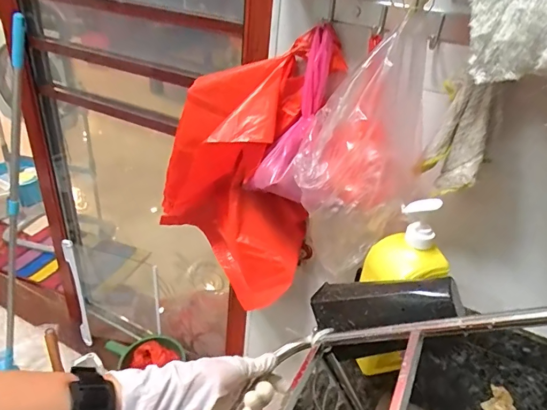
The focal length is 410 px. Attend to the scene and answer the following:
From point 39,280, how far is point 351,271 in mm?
1653

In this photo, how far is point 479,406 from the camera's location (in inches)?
23.19

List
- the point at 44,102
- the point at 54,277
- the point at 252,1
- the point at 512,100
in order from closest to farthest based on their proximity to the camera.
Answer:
the point at 512,100 → the point at 252,1 → the point at 44,102 → the point at 54,277

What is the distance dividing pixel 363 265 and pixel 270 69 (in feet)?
1.08

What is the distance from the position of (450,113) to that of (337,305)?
0.28 m

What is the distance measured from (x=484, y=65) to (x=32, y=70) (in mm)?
1416

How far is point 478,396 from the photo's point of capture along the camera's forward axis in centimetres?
61.6

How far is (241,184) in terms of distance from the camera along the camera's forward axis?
27.56 inches

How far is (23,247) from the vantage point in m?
1.96

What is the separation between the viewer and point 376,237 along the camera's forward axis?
0.58m

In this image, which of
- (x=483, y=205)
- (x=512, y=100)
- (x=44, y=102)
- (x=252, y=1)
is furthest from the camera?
(x=44, y=102)

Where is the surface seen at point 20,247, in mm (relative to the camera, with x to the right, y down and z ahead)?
(-1216, 202, 1953)

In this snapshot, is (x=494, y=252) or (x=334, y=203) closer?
(x=334, y=203)

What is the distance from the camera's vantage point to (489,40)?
0.38 metres

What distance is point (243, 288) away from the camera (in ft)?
2.63

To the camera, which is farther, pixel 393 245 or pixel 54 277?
pixel 54 277

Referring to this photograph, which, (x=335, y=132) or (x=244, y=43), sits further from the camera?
(x=244, y=43)

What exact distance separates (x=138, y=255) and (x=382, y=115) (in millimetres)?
1798

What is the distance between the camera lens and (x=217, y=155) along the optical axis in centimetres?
67.3

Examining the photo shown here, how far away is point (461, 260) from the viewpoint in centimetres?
65.1

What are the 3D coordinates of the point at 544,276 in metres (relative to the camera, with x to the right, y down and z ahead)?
(0.403, 0.107, 0.604)

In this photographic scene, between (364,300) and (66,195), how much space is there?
2.04 metres

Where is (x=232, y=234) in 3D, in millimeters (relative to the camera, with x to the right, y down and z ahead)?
(-75, 55, 748)
